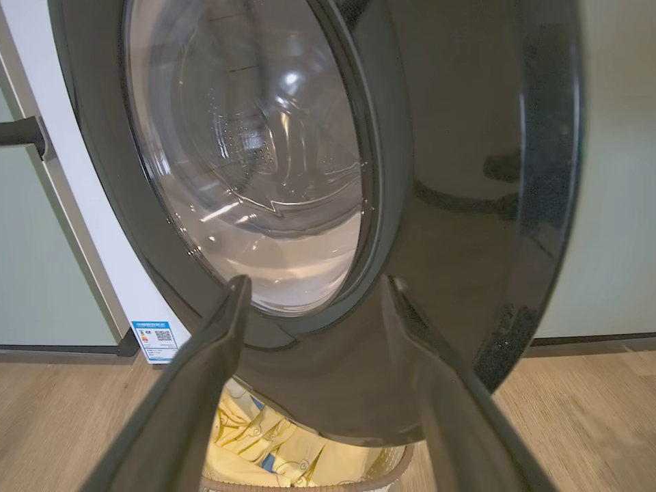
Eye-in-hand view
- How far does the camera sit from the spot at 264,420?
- 48.9 cm
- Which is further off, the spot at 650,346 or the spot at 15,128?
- The spot at 650,346
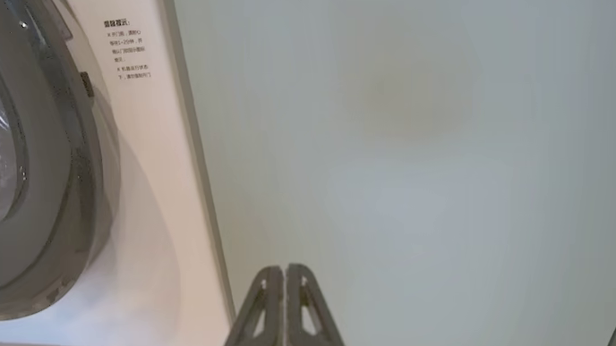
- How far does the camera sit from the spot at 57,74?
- 34.3 cm
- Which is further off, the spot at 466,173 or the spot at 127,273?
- The spot at 127,273
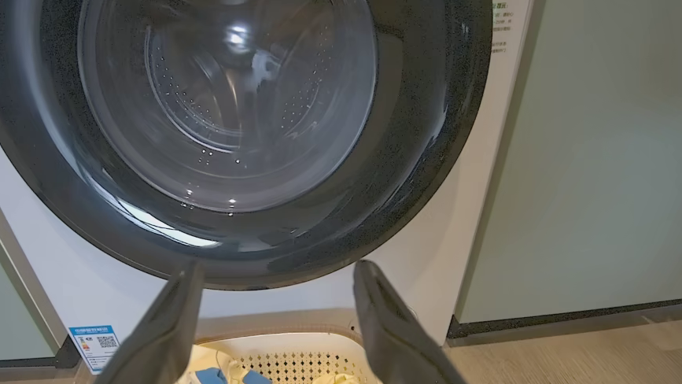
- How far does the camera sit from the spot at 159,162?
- 43.8 cm
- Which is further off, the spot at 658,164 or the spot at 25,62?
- The spot at 658,164
